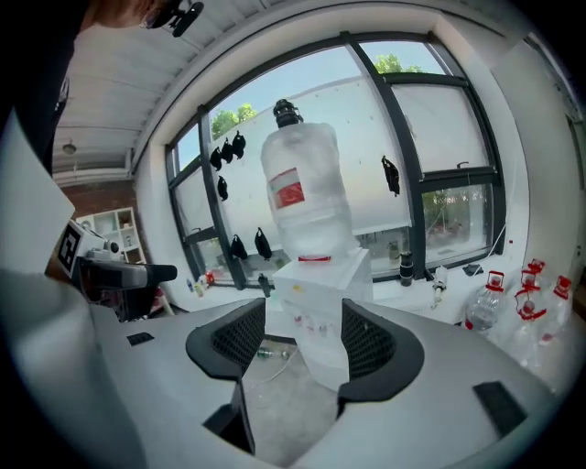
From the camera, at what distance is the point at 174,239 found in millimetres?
1543

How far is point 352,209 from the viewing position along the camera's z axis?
0.94 metres

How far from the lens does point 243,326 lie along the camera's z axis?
67 mm

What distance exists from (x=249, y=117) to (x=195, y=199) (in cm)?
109.0

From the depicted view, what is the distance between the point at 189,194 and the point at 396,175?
2.11m

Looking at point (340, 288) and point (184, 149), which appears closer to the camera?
point (340, 288)

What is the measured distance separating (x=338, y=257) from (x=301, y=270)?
0.422ft

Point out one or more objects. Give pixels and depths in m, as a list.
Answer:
- dispenser (320, 293): 0.374 m

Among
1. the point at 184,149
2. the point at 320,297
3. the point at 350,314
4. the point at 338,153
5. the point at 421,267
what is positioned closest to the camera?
the point at 350,314

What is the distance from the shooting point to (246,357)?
6.3cm

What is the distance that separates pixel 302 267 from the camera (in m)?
0.47

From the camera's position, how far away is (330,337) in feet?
1.50

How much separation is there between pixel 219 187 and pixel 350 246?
1.37 metres

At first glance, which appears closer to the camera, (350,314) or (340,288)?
(350,314)

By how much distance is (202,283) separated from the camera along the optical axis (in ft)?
4.96

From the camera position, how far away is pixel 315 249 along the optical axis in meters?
0.42

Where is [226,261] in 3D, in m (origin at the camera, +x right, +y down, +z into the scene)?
(-0.778, 0.287, 1.363)

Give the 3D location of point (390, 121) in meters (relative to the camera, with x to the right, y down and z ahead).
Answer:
(0.609, -0.762, 0.674)
